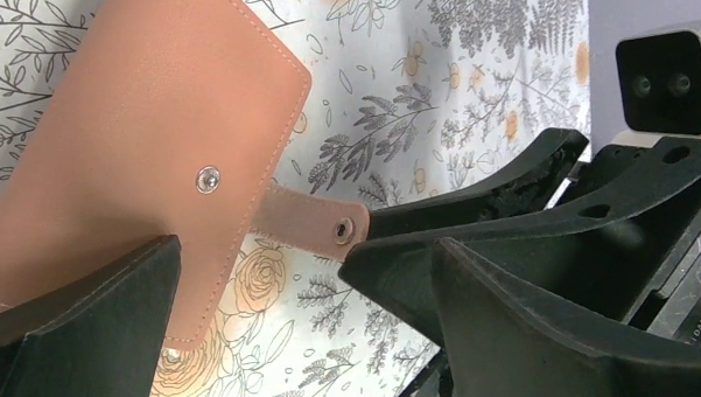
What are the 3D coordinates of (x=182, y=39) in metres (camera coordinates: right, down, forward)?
(-0.046, -0.044, 0.133)

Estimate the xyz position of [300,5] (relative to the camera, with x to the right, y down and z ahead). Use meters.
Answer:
(-0.020, -0.078, 0.199)

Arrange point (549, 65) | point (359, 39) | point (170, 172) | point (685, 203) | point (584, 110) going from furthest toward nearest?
point (584, 110), point (549, 65), point (359, 39), point (685, 203), point (170, 172)

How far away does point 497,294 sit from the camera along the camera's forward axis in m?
0.102

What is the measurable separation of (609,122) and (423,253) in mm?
509

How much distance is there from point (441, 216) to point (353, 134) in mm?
59

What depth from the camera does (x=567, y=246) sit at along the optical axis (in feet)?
0.547

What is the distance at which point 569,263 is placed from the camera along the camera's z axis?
169 mm

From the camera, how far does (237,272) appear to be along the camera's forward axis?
18.8 centimetres

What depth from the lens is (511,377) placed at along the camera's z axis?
0.095 metres

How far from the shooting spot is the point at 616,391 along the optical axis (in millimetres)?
64

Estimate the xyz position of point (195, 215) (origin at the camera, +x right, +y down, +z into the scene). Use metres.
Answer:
(-0.048, 0.005, 0.151)

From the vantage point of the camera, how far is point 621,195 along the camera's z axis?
0.544 ft

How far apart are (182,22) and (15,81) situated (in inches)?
1.81

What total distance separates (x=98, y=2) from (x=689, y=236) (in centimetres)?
19.0

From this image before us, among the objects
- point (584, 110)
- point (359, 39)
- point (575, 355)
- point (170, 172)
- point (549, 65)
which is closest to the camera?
point (575, 355)

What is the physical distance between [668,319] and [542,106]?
0.285 meters

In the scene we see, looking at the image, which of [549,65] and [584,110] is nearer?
[549,65]

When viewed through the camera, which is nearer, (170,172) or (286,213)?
(170,172)

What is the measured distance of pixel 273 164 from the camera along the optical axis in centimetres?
17.4

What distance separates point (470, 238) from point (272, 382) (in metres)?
0.106

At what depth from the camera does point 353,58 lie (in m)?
0.228
